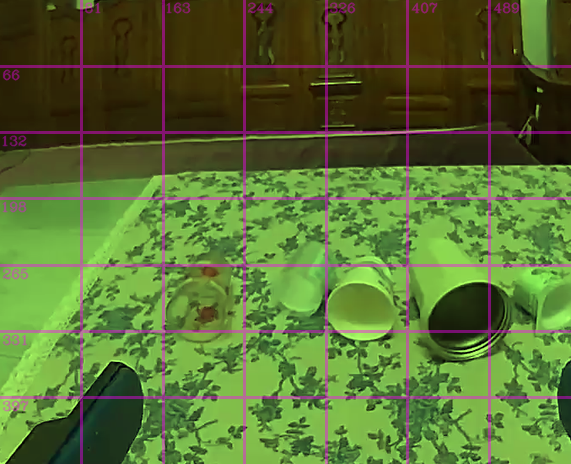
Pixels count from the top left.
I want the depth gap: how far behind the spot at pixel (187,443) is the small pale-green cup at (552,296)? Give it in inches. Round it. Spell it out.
three inches
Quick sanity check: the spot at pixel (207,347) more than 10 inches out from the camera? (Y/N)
Y
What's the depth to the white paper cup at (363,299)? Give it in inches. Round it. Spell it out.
twenty-one inches
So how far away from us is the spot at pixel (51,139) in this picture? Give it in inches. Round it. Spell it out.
sixty-eight inches
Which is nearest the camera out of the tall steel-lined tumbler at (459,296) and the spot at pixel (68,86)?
the tall steel-lined tumbler at (459,296)
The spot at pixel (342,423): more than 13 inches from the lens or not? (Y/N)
Y
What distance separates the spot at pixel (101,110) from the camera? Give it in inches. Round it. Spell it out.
sixty-six inches
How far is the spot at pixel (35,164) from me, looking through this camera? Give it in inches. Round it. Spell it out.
sixty inches
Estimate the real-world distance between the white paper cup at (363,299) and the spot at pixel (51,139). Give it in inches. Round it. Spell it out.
sixty-one inches
